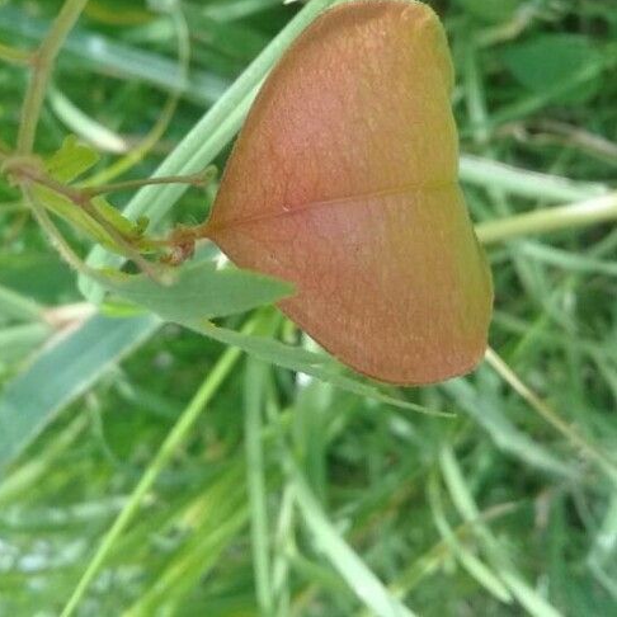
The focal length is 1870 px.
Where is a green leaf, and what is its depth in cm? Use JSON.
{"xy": [300, 362], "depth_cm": 14.8}
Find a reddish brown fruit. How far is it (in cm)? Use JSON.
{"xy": [361, 197], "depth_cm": 14.8}
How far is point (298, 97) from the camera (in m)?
0.149
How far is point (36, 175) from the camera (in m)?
0.150
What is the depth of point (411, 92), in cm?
14.9
